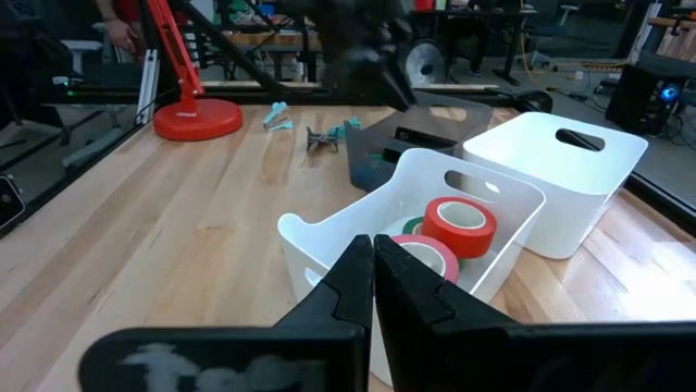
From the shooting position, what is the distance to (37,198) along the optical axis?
1.345 ft

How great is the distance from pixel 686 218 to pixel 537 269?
22.0cm

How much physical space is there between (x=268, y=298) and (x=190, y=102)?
1.489ft

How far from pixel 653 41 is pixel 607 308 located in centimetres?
396.6

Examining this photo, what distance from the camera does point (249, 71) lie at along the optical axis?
72.2 centimetres

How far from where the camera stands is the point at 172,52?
0.581 metres

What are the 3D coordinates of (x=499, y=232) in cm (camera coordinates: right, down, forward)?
(14.9, 3.4, 34.3)

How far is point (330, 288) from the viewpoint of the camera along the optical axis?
0.072 metres

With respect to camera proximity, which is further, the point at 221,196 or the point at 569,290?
the point at 221,196

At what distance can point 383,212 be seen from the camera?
346 mm

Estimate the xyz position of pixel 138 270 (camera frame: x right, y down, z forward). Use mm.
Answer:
(-189, 66, 320)

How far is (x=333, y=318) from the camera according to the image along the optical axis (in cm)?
6.0

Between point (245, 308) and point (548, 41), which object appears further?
point (548, 41)

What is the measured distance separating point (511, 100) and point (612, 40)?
4.633 metres

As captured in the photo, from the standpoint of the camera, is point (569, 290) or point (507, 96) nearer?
point (569, 290)

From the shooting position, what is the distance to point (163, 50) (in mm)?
651

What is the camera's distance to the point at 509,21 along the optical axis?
3714 millimetres

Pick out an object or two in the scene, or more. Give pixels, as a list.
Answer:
- white bin (326,245)
